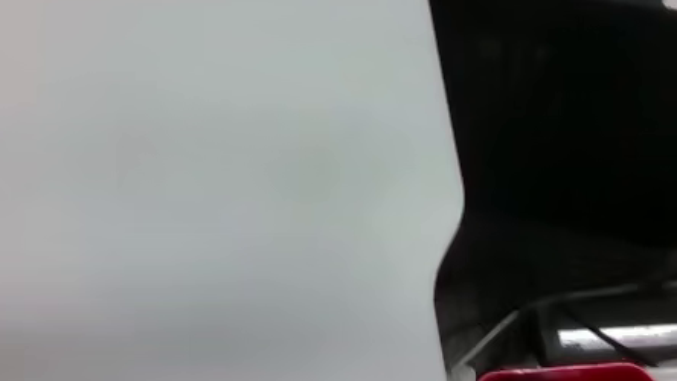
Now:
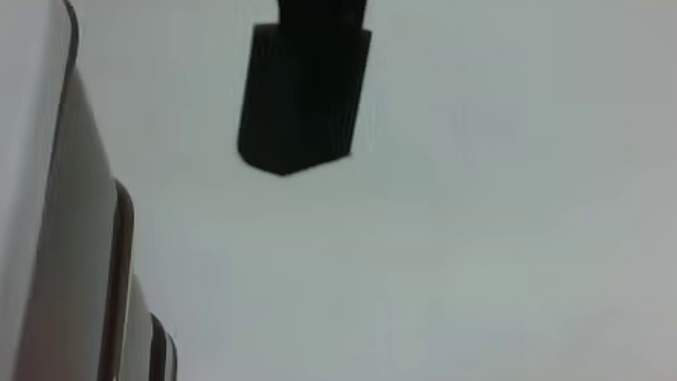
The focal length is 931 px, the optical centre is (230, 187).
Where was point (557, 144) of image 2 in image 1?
out of view
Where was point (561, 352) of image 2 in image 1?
[206, 157]
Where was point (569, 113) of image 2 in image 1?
out of view
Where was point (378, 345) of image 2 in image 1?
[34, 170]
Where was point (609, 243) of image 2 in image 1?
[252, 53]
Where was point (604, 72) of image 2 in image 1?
out of view
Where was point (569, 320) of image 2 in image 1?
[214, 128]
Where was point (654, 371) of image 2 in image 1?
[288, 164]
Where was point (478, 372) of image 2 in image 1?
[128, 184]
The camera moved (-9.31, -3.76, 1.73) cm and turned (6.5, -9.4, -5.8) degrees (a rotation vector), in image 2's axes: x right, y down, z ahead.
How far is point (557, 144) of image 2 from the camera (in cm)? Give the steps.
Match in image 1: out of view, so can't triangulate
Depth ≈ 50.2 cm
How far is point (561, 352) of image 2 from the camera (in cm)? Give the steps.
Match in image 1: (206, 157)
Lens distortion: small
With the camera's turn undone = (206, 157) rotated by (-6.5, 9.4, 5.8) degrees = (357, 269)
Parallax in x = 357 − 561 = -204 px
Pixels from centre = 357 − 230 = 127 px
Depth = (focal length × move right − pixels from centre × move ahead) / parallax = (931 × (-9.31) − 127 × 1.73) / (-204) = (-8667.61 − 219.71) / (-204) = -8887.32 / (-204) = 43.6 cm
